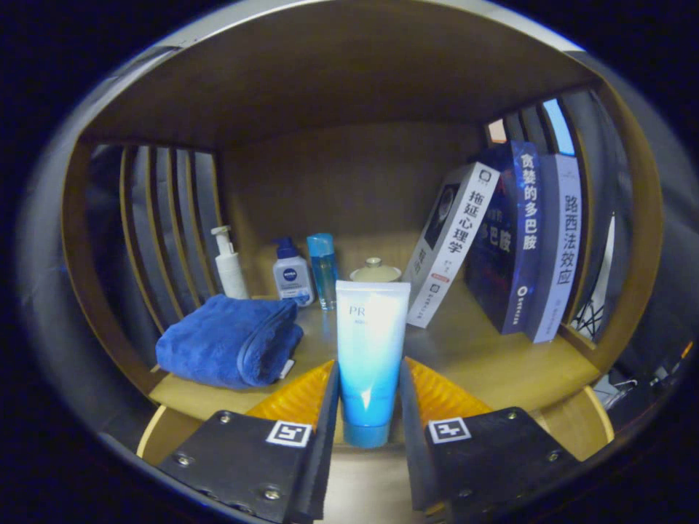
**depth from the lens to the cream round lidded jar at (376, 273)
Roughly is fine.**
Along the camera's viewing axis, the cream round lidded jar at (376, 273) is 14 in out.

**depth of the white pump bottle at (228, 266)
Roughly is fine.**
Along the camera's viewing axis, the white pump bottle at (228, 266) is 14 in out.

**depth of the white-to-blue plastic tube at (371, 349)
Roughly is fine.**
Along the camera's viewing axis, the white-to-blue plastic tube at (371, 349) is 5 in out.

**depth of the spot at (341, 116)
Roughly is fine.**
Along the camera's viewing axis, the spot at (341, 116) is 13 in out.

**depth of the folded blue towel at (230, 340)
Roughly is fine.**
Along the camera's viewing axis, the folded blue towel at (230, 340) is 9 in out.

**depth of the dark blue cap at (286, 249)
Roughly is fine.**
Along the camera's viewing axis, the dark blue cap at (286, 249) is 15 in out.

